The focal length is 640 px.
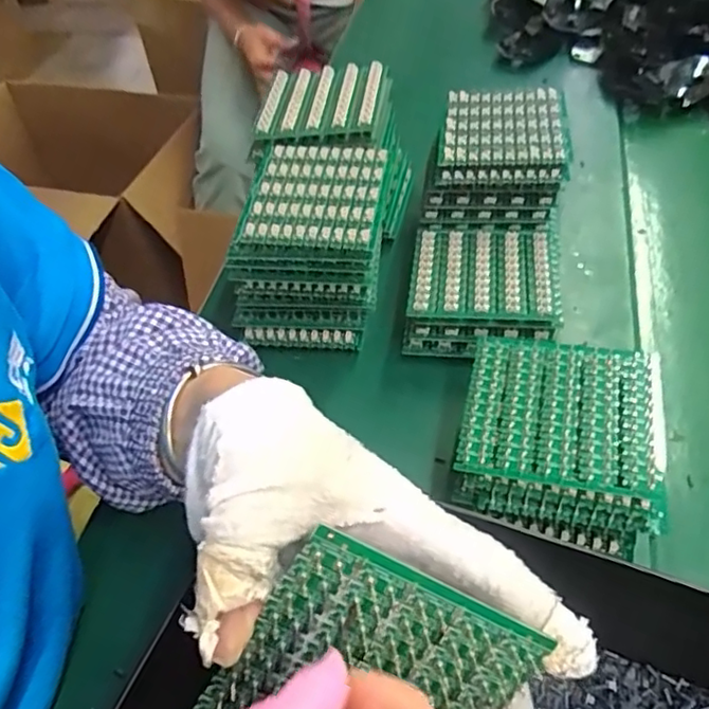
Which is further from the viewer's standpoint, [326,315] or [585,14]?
[585,14]

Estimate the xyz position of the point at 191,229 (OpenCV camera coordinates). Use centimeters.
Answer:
(-31.1, -23.8, 121.5)

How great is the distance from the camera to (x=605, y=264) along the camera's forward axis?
45.1cm

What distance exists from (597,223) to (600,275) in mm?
63

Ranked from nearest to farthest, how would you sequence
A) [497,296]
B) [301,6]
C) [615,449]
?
1. [615,449]
2. [497,296]
3. [301,6]

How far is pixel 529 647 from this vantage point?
0.197 metres

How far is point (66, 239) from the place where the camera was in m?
0.345

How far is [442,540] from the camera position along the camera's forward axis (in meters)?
0.205

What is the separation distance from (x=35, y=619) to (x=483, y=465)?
19.9 cm

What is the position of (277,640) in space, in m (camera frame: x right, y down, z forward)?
(-0.022, 0.081, 0.181)

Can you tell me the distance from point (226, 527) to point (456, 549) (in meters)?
0.074

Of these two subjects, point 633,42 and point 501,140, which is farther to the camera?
point 633,42

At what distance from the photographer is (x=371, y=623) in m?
0.185

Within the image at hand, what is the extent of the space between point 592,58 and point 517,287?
39.1 centimetres

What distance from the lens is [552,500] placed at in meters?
0.288

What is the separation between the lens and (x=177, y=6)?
1559mm

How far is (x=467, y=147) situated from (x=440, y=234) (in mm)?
57

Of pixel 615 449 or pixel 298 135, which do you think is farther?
pixel 298 135

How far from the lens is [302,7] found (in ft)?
3.803

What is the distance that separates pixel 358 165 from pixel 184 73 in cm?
139.1

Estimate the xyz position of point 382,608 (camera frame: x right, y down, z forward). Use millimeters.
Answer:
(8, 74, 185)

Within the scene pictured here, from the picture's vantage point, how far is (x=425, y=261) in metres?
0.410

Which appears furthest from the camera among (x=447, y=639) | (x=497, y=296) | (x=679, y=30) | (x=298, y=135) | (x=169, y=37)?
(x=169, y=37)
